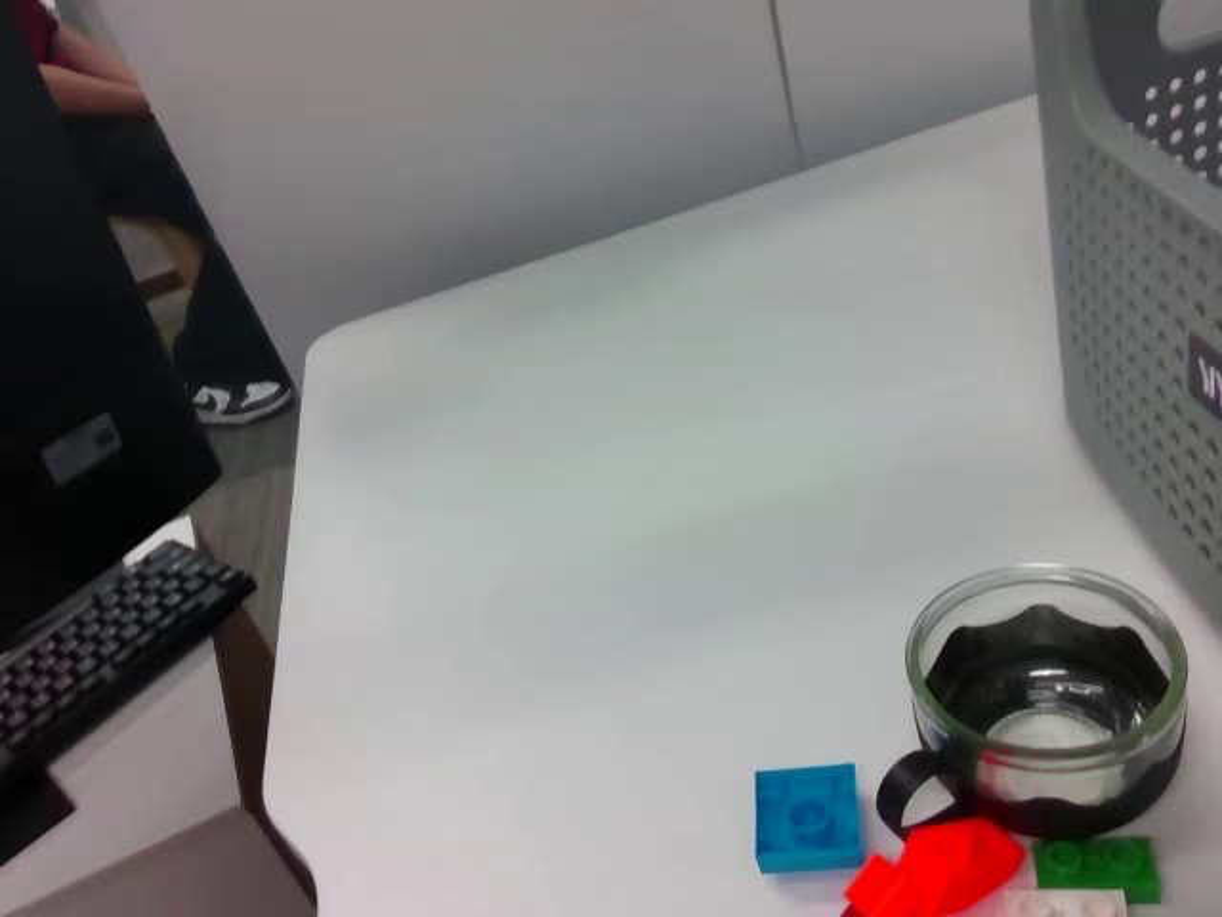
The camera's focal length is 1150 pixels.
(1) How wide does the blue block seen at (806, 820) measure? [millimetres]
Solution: 32
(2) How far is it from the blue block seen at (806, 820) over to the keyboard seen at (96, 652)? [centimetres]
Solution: 63.8
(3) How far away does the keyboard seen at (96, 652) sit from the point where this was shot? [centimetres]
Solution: 82.7
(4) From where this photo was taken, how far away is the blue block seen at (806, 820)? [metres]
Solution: 0.355
